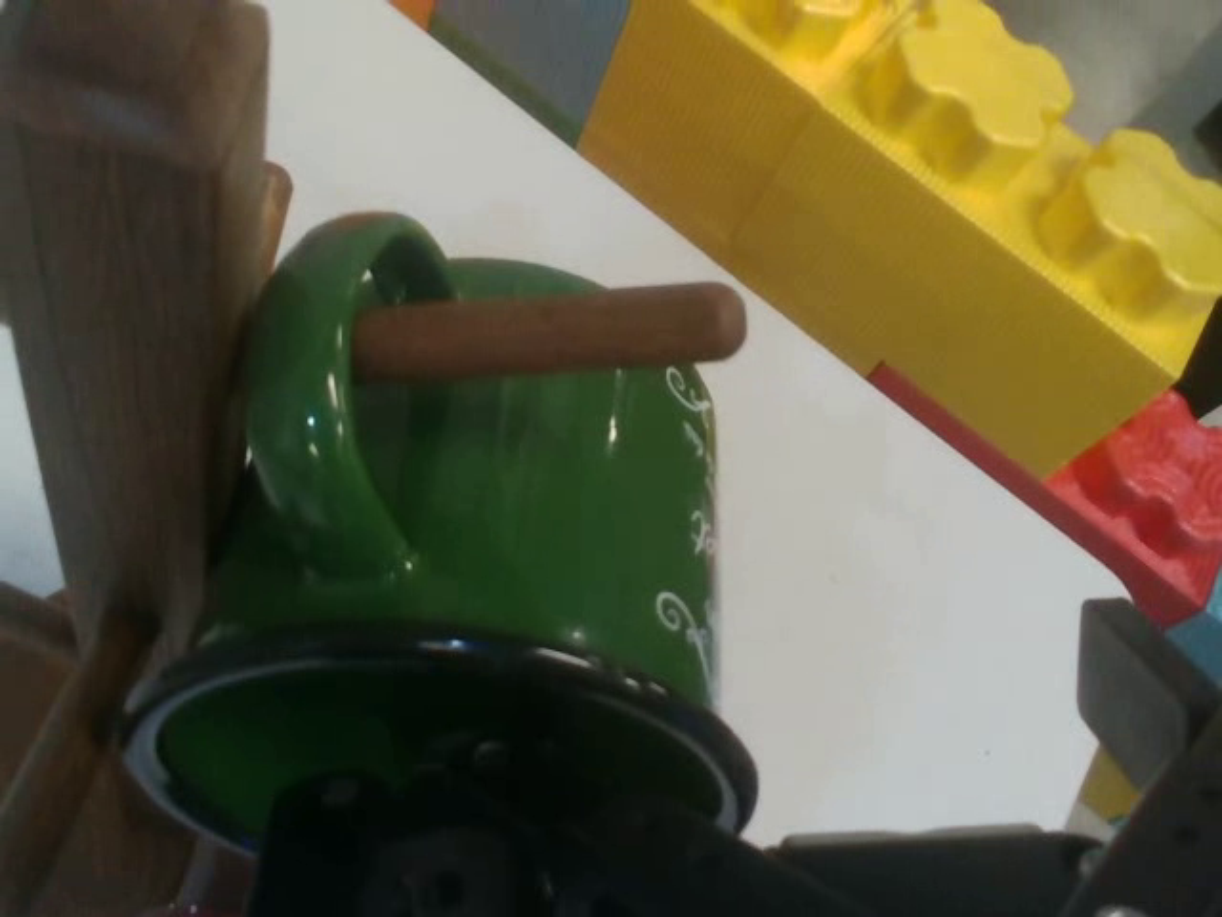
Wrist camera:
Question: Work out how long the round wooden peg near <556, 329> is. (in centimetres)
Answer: Around 4.8 cm.

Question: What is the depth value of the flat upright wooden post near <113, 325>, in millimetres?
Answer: Around 127 mm.

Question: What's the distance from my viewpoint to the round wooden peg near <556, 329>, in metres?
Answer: Around 0.134 m.

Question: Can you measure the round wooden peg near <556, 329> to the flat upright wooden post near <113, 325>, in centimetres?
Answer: Around 4.8 cm.

